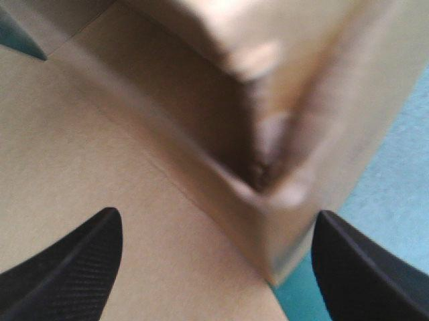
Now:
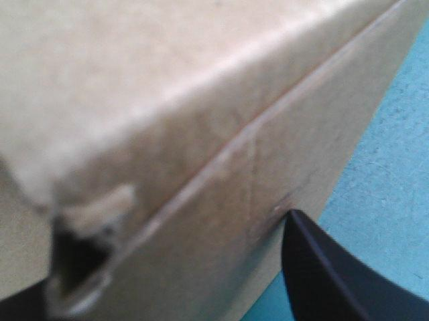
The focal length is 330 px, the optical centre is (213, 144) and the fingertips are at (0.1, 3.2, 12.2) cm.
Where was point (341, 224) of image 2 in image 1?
[391, 167]
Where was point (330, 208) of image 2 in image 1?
[380, 151]
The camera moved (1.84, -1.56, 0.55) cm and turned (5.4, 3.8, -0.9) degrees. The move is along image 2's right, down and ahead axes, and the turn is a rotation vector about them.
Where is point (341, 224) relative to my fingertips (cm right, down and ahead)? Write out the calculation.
Same point in image 1: (391, 167)
Lens distortion: small
Corrected for the turn = (391, 167) rotated by (-5.4, -3.8, 0.9) degrees = (365, 200)
Shift in x = 365 - 341 = 24 px
Pixels from centre = 365 - 213 = 152 px
Depth = (focal length × move right - pixels from centre × move ahead) / shift = (330 × 1.84 - 152 × 0.55) / 24 = (607.2 - 83.6) / 24 = 523.6 / 24 = 21.8 cm
Right of the camera = (x - centre x) × depth / focal length = (341 - 213) × 21.8 / 330 = 8.5 cm
Down from the camera = (y - centre y) × depth / focal length = (224 - 144) × 21.8 / 330 = 5.3 cm
Offset = (right, down, depth) - fingertips = (8.5, 5.3, 21.8) - (0.1, 3.2, 12.2) = (8.4, 2.1, 9.6) cm
If I closed now, would that point be between the fingertips? no
